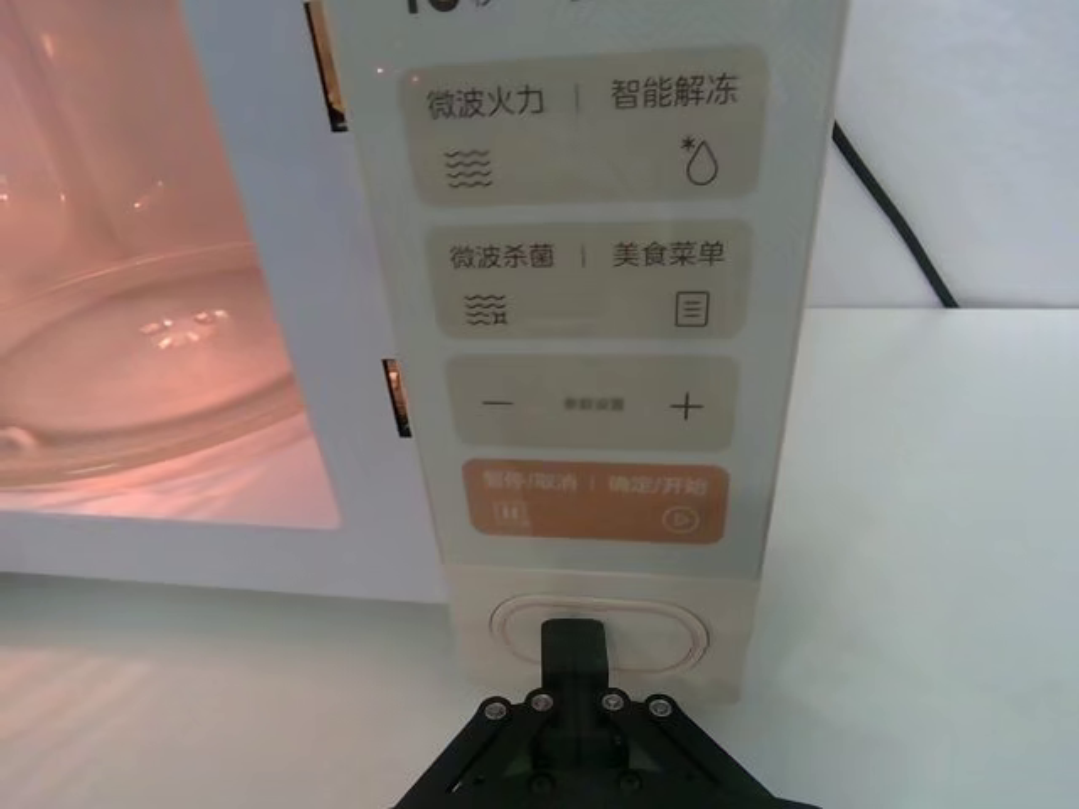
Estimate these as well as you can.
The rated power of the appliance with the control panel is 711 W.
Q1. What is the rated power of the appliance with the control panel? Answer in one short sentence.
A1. Its rated power is 711 W.

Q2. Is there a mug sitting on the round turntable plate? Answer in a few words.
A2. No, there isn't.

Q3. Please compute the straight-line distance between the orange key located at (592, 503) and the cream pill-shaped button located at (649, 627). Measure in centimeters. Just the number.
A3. 4.4

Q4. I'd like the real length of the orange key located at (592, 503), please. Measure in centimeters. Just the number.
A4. 6.0

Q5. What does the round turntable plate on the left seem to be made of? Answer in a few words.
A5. Clear glass

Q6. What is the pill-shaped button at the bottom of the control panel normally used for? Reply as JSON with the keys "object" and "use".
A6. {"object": "pill-shaped button", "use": "opening the appliance door"}

